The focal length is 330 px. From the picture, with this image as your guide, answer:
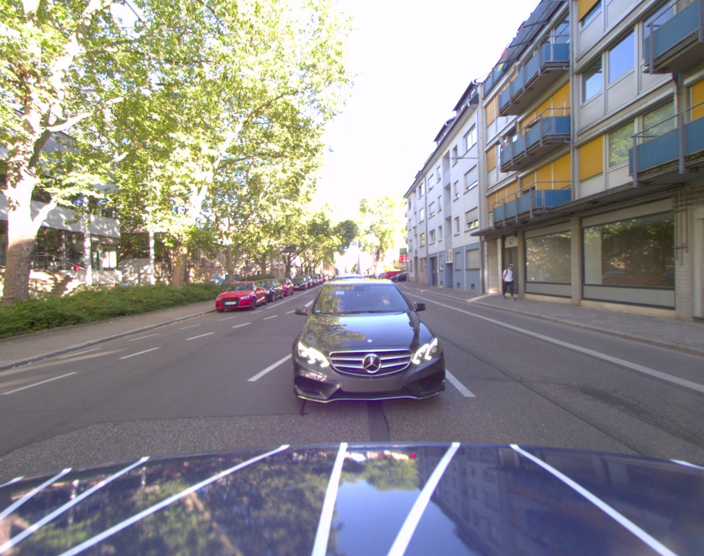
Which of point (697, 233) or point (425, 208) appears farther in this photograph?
point (425, 208)

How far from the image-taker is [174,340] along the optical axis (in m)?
9.21

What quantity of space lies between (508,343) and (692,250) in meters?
5.43

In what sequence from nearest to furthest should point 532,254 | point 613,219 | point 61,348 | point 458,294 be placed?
point 61,348
point 613,219
point 532,254
point 458,294

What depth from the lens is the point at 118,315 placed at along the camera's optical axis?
12.3 metres

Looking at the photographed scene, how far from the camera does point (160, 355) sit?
7.50 metres

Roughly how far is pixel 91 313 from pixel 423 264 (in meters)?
33.2

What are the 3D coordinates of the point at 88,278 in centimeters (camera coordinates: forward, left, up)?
(2213, 1797, 1)

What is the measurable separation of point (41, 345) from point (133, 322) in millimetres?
3951

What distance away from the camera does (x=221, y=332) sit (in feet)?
34.0

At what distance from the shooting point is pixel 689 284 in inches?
340

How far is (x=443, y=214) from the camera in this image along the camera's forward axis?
98.9 ft

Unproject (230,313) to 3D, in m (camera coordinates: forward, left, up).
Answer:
(15.91, 5.91, -1.71)

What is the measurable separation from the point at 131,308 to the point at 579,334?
15942mm

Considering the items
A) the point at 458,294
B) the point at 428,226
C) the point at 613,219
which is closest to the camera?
the point at 613,219

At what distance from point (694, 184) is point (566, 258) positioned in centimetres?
867

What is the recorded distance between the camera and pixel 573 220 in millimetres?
12915

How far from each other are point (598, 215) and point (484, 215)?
945 cm

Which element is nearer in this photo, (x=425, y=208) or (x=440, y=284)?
(x=440, y=284)

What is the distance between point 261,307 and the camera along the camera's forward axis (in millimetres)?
18098

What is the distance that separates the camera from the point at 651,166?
26.4 ft

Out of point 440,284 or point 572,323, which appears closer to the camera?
point 572,323

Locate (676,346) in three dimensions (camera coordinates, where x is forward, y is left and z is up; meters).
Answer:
(6.92, -6.61, -1.40)
